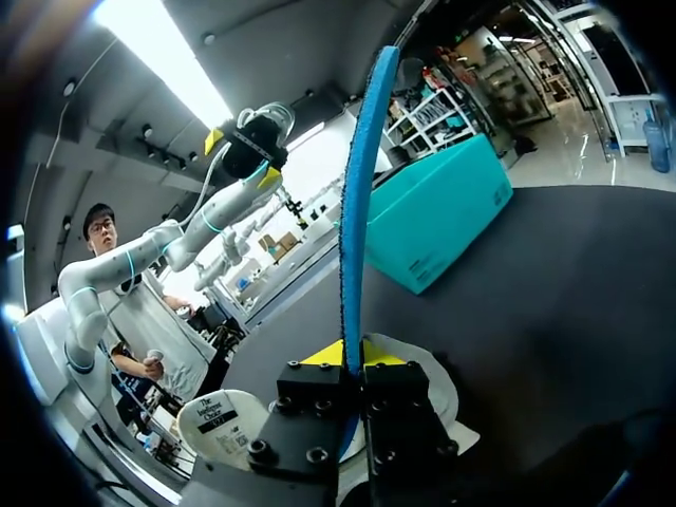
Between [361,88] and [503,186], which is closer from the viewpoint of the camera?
[503,186]

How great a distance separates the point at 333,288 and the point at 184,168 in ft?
12.528

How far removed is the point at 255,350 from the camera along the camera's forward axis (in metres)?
0.656

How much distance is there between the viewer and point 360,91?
3.887m

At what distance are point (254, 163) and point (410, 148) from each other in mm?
4809

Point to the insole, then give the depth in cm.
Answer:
(356, 202), 7.0 cm

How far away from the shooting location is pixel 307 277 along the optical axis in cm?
120.4

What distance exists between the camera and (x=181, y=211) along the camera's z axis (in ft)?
12.846

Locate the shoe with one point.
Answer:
[449, 394]

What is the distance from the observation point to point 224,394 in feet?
0.397

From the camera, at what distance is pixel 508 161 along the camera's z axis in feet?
7.353

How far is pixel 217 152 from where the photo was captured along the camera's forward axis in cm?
351.9

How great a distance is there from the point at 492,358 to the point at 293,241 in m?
4.456

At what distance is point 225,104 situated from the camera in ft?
4.993

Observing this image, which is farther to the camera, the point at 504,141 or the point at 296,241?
the point at 296,241

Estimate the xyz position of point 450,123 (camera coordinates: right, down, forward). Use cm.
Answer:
(144.1, -206.5, 266.4)

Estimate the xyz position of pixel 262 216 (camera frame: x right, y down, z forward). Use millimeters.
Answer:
(-1020, -484, 2270)

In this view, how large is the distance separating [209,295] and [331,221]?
1386 mm

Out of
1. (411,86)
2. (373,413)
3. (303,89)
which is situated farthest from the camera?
(303,89)
